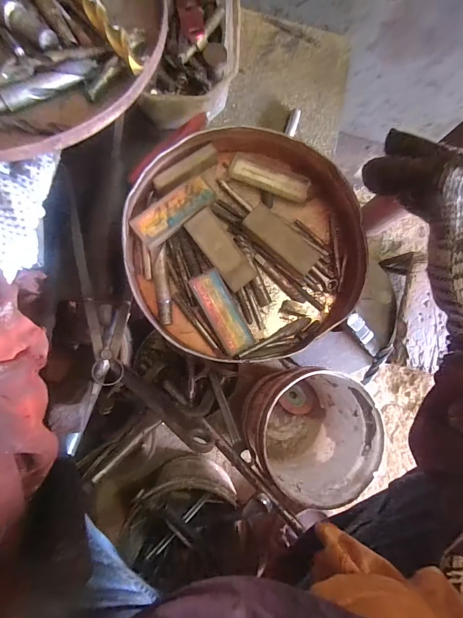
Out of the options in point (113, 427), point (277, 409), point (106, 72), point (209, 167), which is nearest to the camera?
point (106, 72)

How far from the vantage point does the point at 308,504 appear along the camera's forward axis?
18.82 inches

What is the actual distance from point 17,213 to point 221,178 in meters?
0.176

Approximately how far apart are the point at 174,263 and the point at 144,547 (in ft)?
1.645

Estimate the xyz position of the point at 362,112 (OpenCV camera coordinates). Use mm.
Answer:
(203, -303, 512)

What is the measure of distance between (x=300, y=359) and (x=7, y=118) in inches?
21.17

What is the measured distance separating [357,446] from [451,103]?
0.545m

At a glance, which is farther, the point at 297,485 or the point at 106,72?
the point at 297,485

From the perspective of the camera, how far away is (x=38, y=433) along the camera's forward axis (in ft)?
0.767

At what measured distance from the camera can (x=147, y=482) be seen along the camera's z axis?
60.8 cm

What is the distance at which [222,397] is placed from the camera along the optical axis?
0.582m

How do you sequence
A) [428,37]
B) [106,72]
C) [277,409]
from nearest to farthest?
[106,72]
[428,37]
[277,409]

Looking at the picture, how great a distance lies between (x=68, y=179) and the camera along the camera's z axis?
31.3 cm

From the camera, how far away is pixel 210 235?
28.7cm

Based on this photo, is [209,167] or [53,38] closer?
[53,38]

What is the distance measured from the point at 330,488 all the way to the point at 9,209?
558 millimetres

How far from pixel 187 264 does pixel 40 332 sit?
131 mm

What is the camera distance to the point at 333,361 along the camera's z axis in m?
0.618

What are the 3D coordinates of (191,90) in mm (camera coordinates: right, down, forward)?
(-45, -250, 378)

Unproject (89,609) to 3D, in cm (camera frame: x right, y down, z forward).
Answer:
(-12.3, 26.1, 28.7)

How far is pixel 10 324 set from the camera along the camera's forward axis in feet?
0.685

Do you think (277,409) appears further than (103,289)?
Yes

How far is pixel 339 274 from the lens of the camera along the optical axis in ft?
1.042
